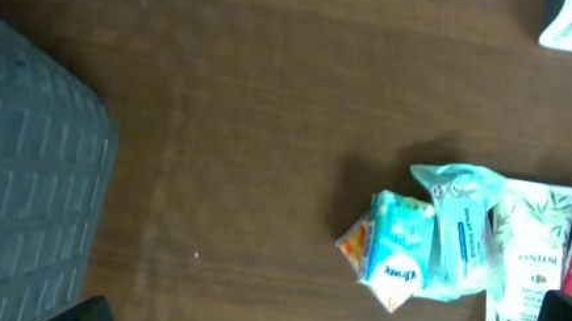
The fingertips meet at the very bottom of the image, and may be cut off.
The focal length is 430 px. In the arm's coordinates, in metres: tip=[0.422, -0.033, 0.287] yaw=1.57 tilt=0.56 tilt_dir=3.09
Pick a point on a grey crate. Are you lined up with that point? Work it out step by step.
Grey crate: pixel (11, 132)
Spot straight below the gripper: (318, 237)
Error right in the image: about -0.167 m
Error up in the image: about 0.065 m
Image right, in the arm's axes = (cos(yaw), sin(yaw)) = (cos(1.57), sin(1.57)) = (0.001, 1.000)
Image up, in the arm's axes = (-sin(yaw), cos(yaw)) = (-1.000, 0.001)
Move = error right * image right + error up * image up = -0.167 * (0.001, 1.000) + 0.065 * (-1.000, 0.001) = (-0.065, -0.167) m
New position = tip + move = (0.422, -0.033) + (-0.065, -0.167) = (0.357, -0.200) m
Length of the move = sqrt((-0.065)^2 + (-0.167)^2) = 0.179 m
Lined up (within 0.02 m)? 0.179 >= 0.02, so no
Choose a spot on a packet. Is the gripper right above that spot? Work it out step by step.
Packet: pixel (464, 186)
Spot straight below the gripper: (318, 237)
Error right in the image: about 0.122 m
Error up in the image: about 0.046 m
Image right, in the arm's axes = (cos(yaw), sin(yaw)) = (cos(1.57), sin(1.57)) = (0.001, 1.000)
Image up, in the arm's axes = (-sin(yaw), cos(yaw)) = (-1.000, 0.001)
Move = error right * image right + error up * image up = 0.122 * (0.001, 1.000) + 0.046 * (-1.000, 0.001) = (-0.046, 0.122) m
New position = tip + move = (0.422, -0.033) + (-0.046, 0.122) = (0.376, 0.089) m
Length of the move = sqrt((-0.046)^2 + 0.122^2) = 0.130 m
Lined up (within 0.02 m)? 0.130 >= 0.02, so no
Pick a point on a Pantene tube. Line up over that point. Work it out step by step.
Pantene tube: pixel (534, 209)
Spot straight below the gripper: (318, 237)
Error right in the image: about 0.188 m
Error up in the image: about 0.026 m
Image right, in the arm's axes = (cos(yaw), sin(yaw)) = (cos(1.57), sin(1.57)) = (0.001, 1.000)
Image up, in the arm's axes = (-sin(yaw), cos(yaw)) = (-1.000, 0.001)
Move = error right * image right + error up * image up = 0.188 * (0.001, 1.000) + 0.026 * (-1.000, 0.001) = (-0.026, 0.188) m
New position = tip + move = (0.422, -0.033) + (-0.026, 0.188) = (0.396, 0.155) m
Length of the move = sqrt((-0.026)^2 + 0.188^2) = 0.190 m
Lined up already (within 0.02 m)? 0.190 >= 0.02, so no
